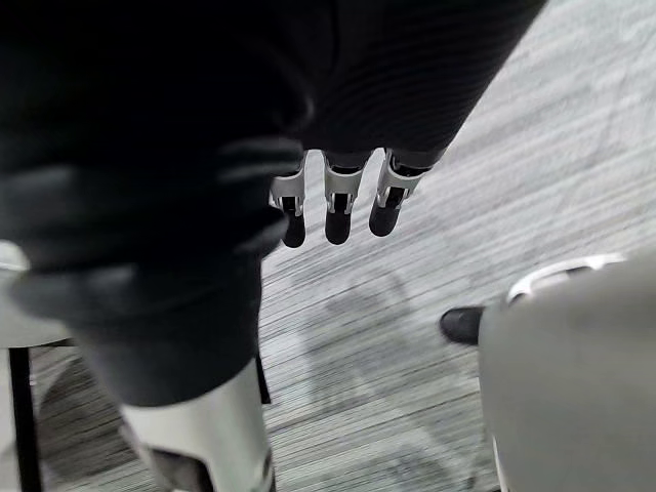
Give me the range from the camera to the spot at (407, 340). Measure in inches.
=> roughly 21.4 in
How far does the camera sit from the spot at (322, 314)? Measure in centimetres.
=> roughly 60.5 cm
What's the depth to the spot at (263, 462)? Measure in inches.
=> roughly 3.2 in
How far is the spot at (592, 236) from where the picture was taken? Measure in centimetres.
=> roughly 48.0 cm
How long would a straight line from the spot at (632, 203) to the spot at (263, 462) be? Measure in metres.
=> roughly 0.651 m
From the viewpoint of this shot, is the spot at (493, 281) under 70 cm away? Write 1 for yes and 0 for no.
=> 1
